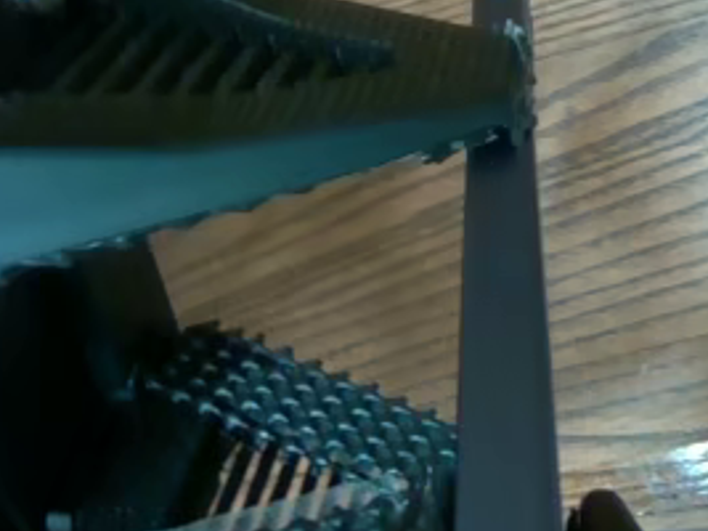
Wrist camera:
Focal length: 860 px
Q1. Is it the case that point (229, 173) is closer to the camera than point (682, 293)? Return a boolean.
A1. true

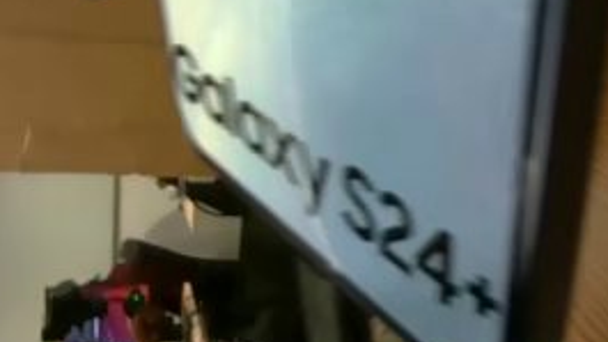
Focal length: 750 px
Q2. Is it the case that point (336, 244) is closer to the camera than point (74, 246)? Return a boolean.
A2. true

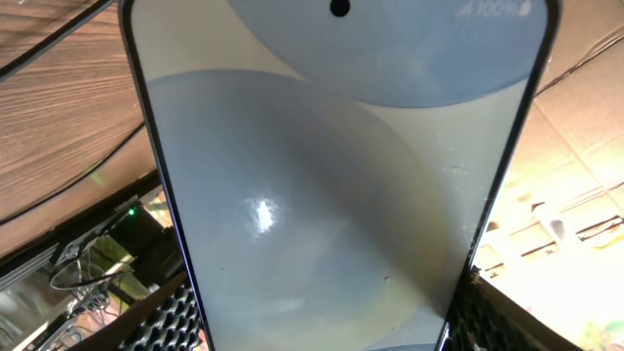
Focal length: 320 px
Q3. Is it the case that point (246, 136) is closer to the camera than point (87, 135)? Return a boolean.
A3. true

